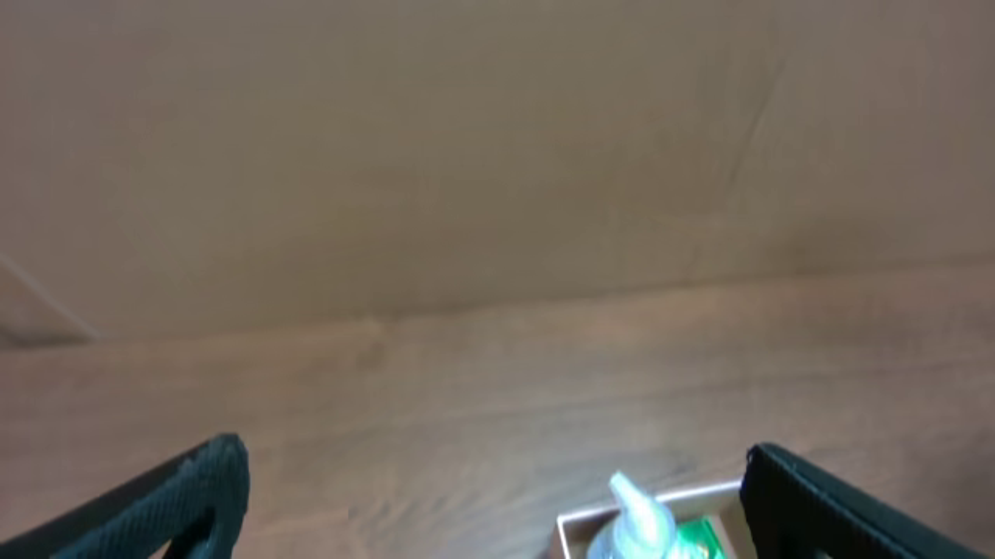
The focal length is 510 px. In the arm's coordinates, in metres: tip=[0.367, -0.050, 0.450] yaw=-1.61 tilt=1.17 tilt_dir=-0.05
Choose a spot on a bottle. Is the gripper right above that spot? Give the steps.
Bottle: at (638, 536)
Spot straight below the gripper: below the picture
Error right in the picture ~ 0.113 m
Error up in the picture ~ 0.067 m
Picture right, in the arm's axes = (cos(yaw), sin(yaw)) = (cos(-1.61), sin(-1.61)) = (-0.039, -0.999)
Picture up, in the arm's axes = (-sin(yaw), cos(yaw)) = (0.999, -0.039)
Move = error right * picture right + error up * picture up = 0.113 * (-0.039, -0.999) + 0.067 * (0.999, -0.039) = (0.063, -0.116) m
Target = tip + move = (0.367, -0.050) + (0.063, -0.116) = (0.430, -0.166) m
Distance to move = sqrt(0.063**2 + (-0.116)**2) = 0.132 m
Lined up (within 0.02 m)? 0.132 >= 0.02, so no
